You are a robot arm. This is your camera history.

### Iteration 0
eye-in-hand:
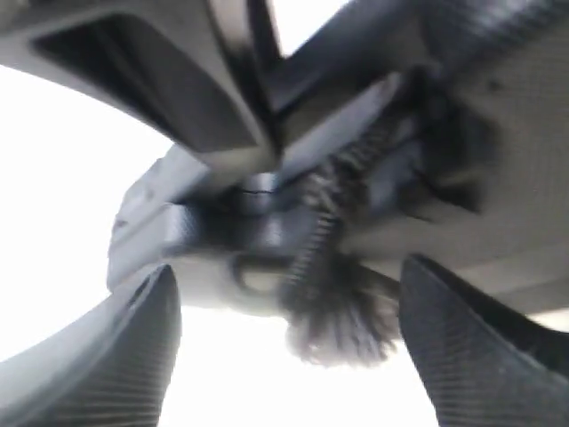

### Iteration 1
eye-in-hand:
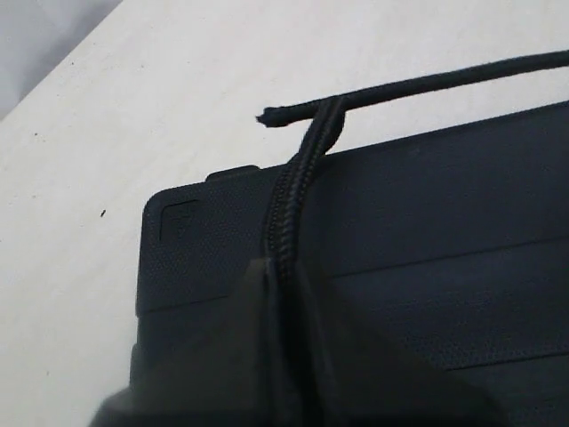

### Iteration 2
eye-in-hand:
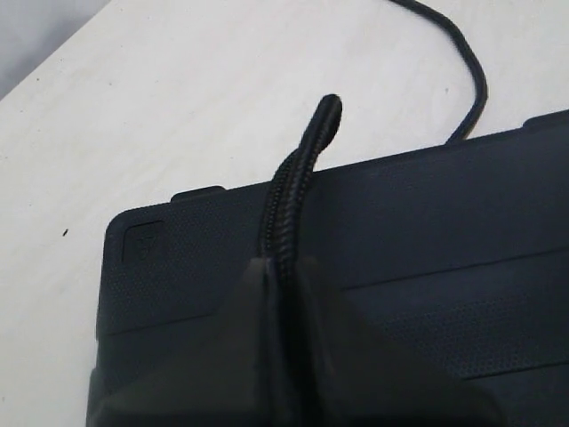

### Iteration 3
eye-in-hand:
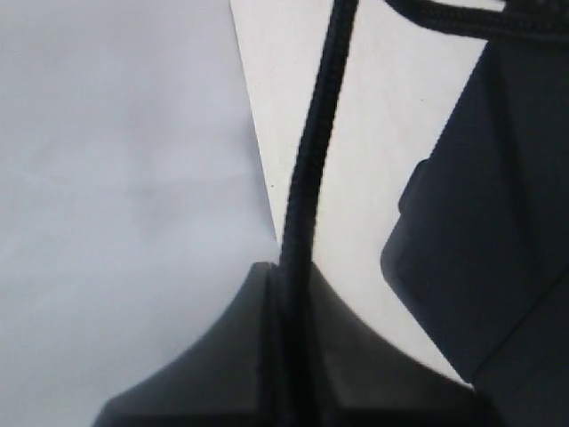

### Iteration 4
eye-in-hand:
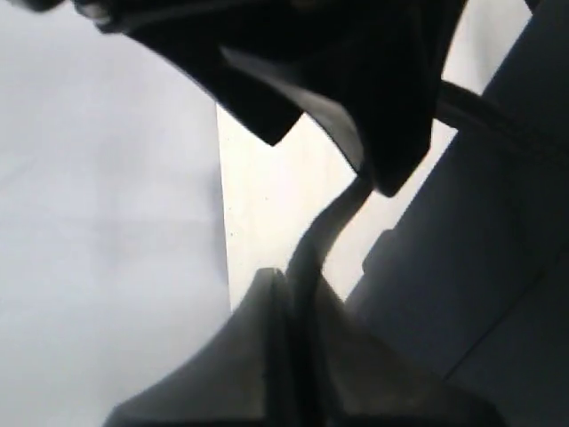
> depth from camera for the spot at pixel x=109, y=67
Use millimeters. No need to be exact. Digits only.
419
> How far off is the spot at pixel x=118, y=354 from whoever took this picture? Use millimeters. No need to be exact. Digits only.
378
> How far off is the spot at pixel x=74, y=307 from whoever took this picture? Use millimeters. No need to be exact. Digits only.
363
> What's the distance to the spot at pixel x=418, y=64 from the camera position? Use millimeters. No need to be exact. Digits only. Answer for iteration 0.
103
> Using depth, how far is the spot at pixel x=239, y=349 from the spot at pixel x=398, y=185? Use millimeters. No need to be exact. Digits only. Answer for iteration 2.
141
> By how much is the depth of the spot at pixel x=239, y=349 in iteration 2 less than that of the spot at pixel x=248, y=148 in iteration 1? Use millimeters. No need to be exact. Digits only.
228
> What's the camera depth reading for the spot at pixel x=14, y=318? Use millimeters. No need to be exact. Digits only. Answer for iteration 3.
323
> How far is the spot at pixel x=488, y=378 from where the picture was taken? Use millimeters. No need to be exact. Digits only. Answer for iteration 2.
150
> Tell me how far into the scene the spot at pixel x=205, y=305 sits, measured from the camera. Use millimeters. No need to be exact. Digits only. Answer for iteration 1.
185
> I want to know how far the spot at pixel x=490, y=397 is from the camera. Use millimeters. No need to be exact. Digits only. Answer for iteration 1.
142
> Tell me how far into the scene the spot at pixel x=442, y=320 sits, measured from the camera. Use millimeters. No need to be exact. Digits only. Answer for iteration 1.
157
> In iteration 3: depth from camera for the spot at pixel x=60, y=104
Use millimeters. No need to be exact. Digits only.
366
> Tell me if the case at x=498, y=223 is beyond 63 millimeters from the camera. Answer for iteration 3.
Yep
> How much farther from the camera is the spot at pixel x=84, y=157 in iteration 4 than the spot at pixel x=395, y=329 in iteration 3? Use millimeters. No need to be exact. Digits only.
106
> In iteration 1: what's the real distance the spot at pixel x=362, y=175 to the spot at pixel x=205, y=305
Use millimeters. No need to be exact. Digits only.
88
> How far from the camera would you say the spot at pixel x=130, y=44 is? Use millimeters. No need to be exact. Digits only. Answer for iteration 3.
405
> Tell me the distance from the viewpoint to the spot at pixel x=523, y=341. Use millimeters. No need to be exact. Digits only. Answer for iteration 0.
73
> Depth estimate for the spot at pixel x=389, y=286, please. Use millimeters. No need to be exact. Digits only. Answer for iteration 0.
174
